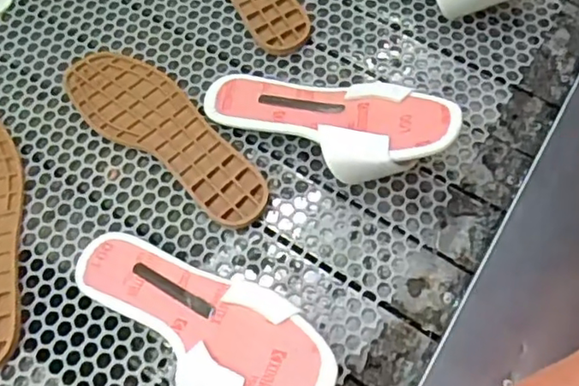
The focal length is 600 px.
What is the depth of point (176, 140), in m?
0.588
